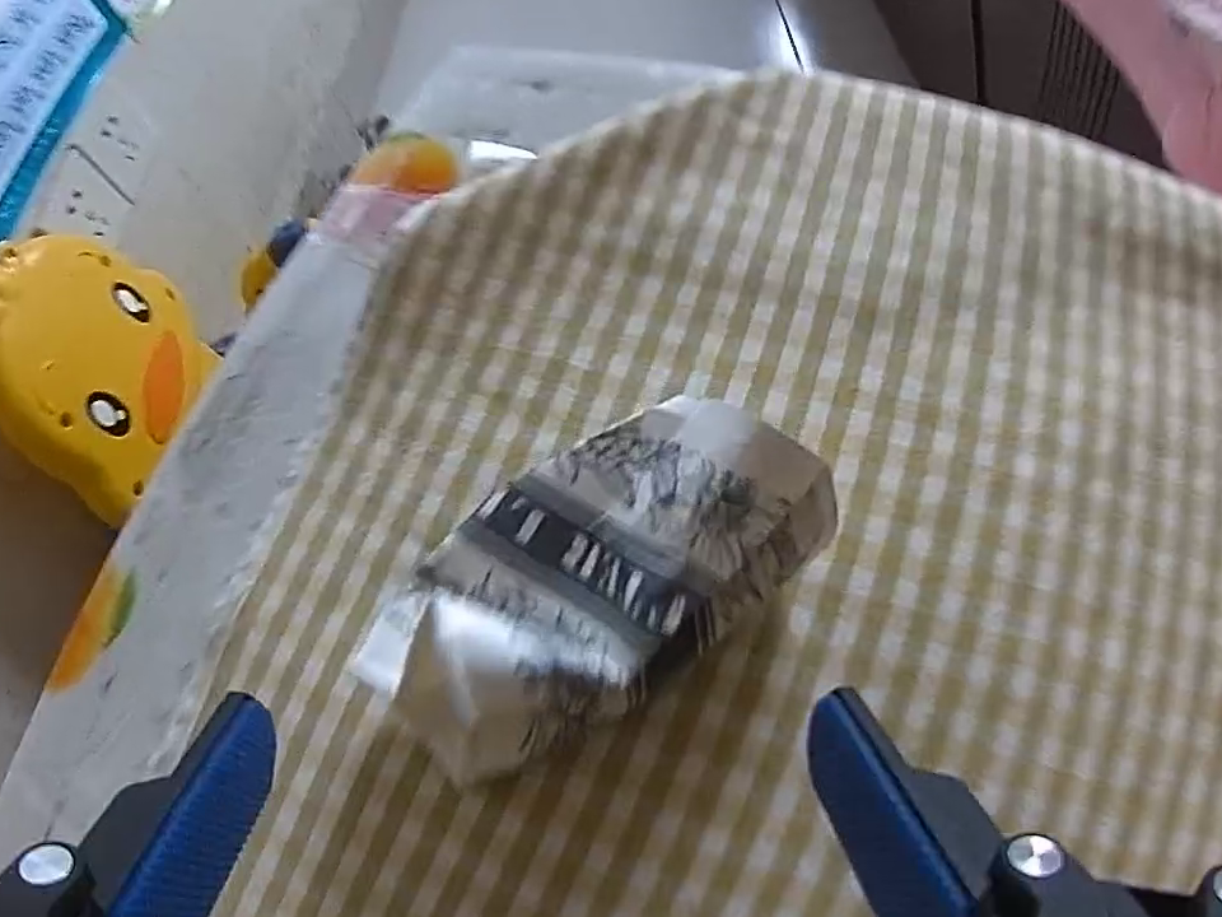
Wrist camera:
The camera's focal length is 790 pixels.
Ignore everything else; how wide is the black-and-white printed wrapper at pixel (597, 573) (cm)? 4.2
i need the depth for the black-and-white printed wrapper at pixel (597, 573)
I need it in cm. 12.4
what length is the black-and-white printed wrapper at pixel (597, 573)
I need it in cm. 7.8
